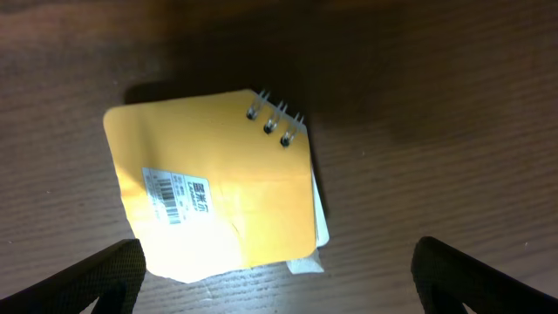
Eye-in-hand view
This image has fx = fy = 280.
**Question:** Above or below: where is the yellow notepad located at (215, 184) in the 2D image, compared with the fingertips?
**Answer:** In the 2D image, the yellow notepad located at (215, 184) is above the fingertips.

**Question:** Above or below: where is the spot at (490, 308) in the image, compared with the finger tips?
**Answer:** In the image, the spot at (490, 308) is below the finger tips.

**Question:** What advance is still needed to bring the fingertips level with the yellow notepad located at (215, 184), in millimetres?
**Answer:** Roughly 28 millimetres ahead of the tips.

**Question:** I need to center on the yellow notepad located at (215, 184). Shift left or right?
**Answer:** Left, I think.

